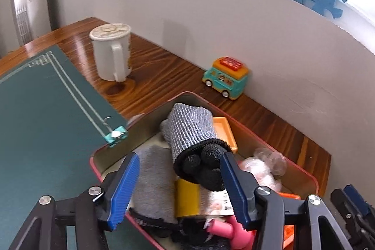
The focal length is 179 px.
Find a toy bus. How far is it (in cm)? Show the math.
Location: (226, 77)
Edges: (211, 65), (244, 87)
Size in pixels = √((244 - 211)² + (87 - 65)²) = 40 px
Physical size ≈ 7.9 cm
Depth = focal length × physical size / size in pixels = 179 × 7.9 / 40 = 35.4 cm
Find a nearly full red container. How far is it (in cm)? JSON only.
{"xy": [312, 177], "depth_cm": 17.3}
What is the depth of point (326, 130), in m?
0.27
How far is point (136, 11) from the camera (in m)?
0.47
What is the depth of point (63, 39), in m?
0.49
